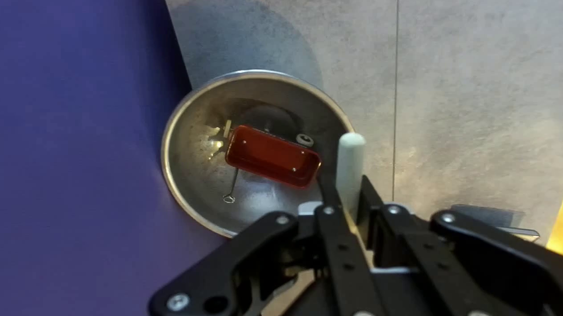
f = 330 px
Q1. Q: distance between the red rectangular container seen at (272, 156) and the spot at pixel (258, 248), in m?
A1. 0.261 m

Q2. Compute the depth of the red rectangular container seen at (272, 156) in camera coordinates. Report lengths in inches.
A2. 14.3 in

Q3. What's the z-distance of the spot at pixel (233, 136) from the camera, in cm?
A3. 34.0 cm

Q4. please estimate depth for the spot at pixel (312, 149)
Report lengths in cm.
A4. 37.0 cm

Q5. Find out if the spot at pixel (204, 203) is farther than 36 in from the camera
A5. No

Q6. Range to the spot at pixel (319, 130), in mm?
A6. 365 mm

